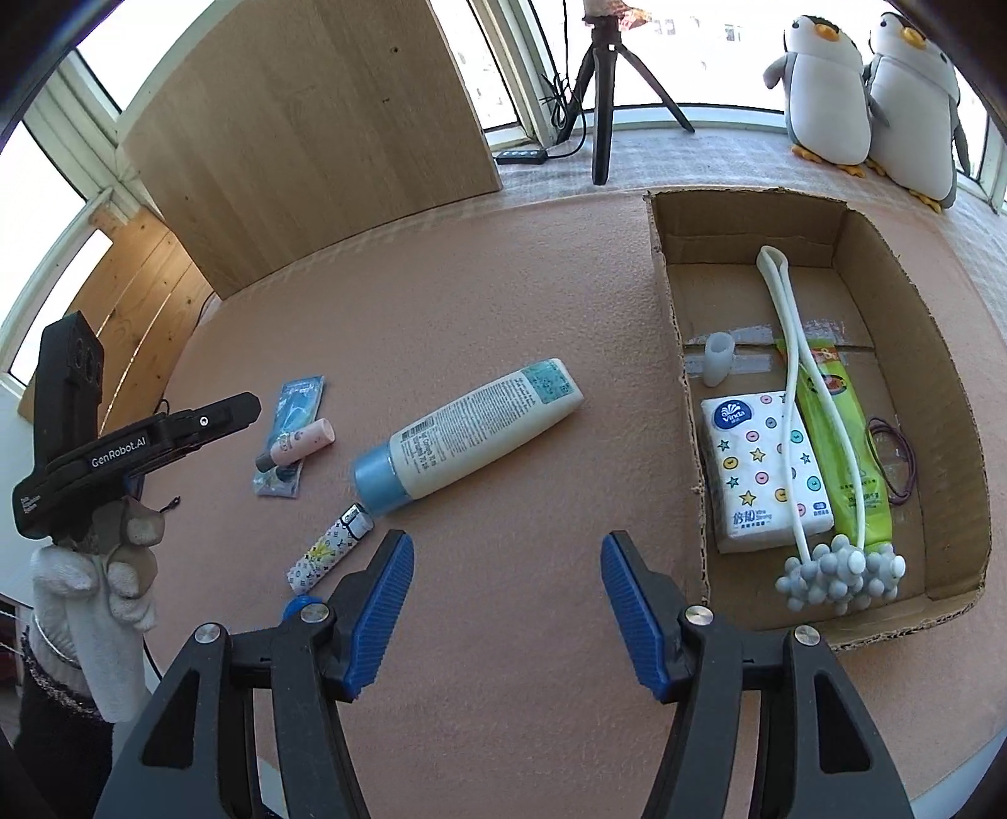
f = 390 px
Q1. Is the white lotion bottle at (468, 435) narrower than 7 centimeters or not?
[a] No [b] Yes
A1. b

Q2. Where the patterned lighter at (328, 552) is the reference, is the cardboard box at (676, 352) right or left of it in the photo?
[a] right [b] left
A2. a

Q3. Okay, so there's the cardboard box at (676, 352). Is the small pink tube at (295, 445) farther from the camera than that, or closer?
[a] closer [b] farther
A3. b

Q4. If someone slid the patterned lighter at (328, 552) over to the cardboard box at (676, 352), would it travel up or down in the frame?
[a] up [b] down
A4. a

Q5. Is the cardboard box at (676, 352) supposed to come closer to the camera or go farther from the camera to get to the patterned lighter at (328, 552)?
[a] farther [b] closer
A5. a

Q6. Which horizontal direction in the frame leads the white lotion bottle at (468, 435) to the small pink tube at (295, 445)?
[a] left [b] right
A6. a

